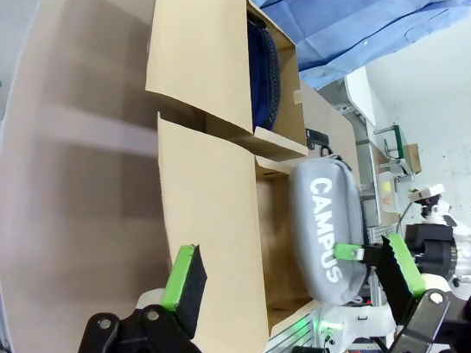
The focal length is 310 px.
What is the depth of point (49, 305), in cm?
21.2
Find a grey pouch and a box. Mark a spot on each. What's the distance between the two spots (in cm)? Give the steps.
Grey pouch: at (325, 201), depth ≈ 42.5 cm
Box: at (199, 66), depth ≈ 31.1 cm
Offset across the image ≈ 21.3 cm
Depth offset = 42.5 - 31.1 = 11.4 cm
Straight-line distance = √(offset across the image² + depth offset²) = √(21.3² + 11.4²) = 24.2 cm
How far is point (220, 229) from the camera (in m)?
0.287
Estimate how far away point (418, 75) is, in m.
2.803
